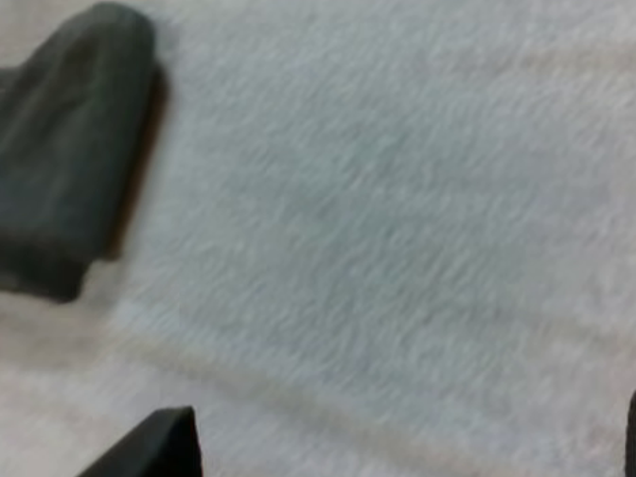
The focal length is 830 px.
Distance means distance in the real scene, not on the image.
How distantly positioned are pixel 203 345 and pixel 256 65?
169 millimetres

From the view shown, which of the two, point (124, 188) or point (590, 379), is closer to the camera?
point (590, 379)

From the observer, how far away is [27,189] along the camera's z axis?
0.501 m

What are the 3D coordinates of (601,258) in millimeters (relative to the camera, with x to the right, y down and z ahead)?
(123, 9, 353)

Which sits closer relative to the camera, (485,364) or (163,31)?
(485,364)

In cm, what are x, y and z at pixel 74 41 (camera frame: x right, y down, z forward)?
(-14.4, -11.7, 51.0)

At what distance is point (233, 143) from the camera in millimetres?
493

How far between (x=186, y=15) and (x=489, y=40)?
0.216 m

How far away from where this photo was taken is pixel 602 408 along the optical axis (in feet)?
1.093

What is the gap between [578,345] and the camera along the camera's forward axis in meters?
0.347

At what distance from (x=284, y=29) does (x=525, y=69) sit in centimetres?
15.8

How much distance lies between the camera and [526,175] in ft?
1.263

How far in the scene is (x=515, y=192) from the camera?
0.385 metres

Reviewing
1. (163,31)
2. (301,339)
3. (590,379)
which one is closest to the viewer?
(590,379)

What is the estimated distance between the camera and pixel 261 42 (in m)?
0.504

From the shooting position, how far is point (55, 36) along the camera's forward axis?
54.2cm

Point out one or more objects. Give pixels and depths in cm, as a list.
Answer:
- towel (45, 193): 49.5 cm

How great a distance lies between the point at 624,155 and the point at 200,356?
0.804 feet
